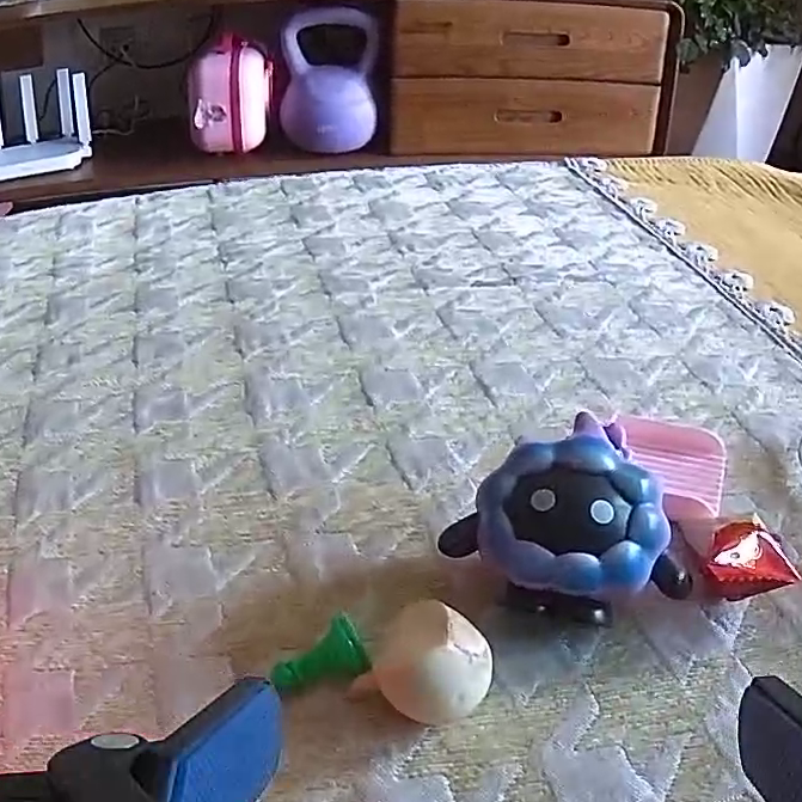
### If a vertical line swept across the image from right to left, which would it hit last: the small cream radish toy at (445, 662) or the blue-and-purple round toy at (576, 522)?
Options: the small cream radish toy | the blue-and-purple round toy
the small cream radish toy

### Rotate the picture 270 degrees clockwise. Does the small cream radish toy at (445, 662) end up above or below the red wrapper?
Options: above | below
below

### If a person described the red wrapper as being to the left of the blue-and-purple round toy at (576, 522) here, did they make an error?
Options: yes | no
yes

### In a Cartesian frame with y pointing up over the image, would subtracting the y of the blue-and-purple round toy at (576, 522) from the y of the small cream radish toy at (445, 662) give a negative or positive number?
Options: positive | negative
negative

### For the part of the pink ridged tray at (690, 451) to be deleted by the crop, which half of the frame should be trimmed off, left or right?
Options: right | left
right

